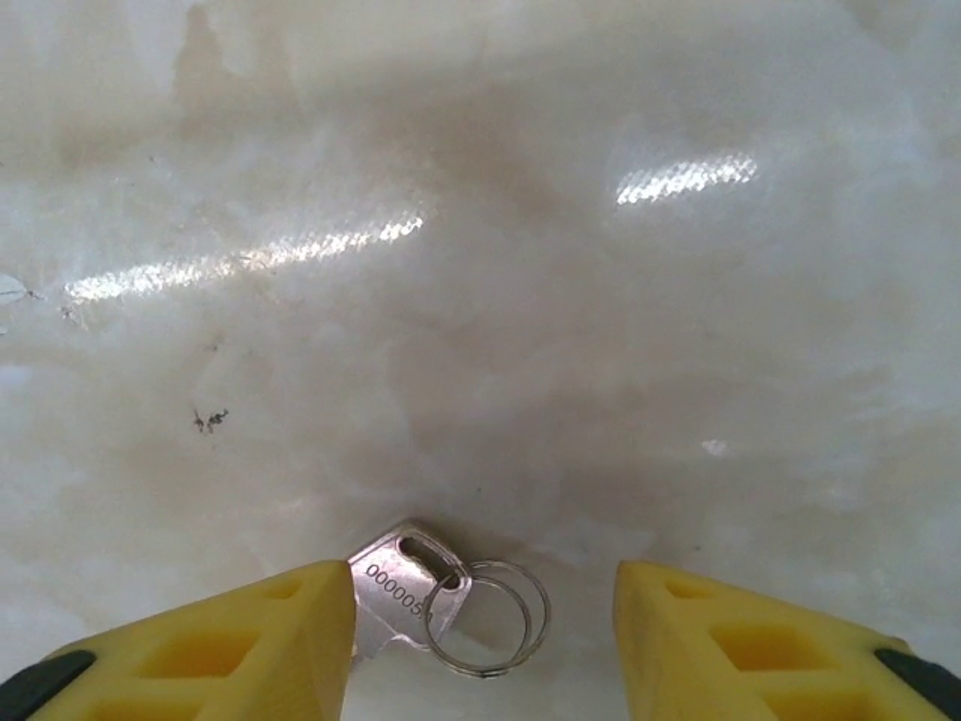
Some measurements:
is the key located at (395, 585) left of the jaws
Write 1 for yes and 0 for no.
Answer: 1
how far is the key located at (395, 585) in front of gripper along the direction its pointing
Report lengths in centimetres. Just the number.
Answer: 1.6
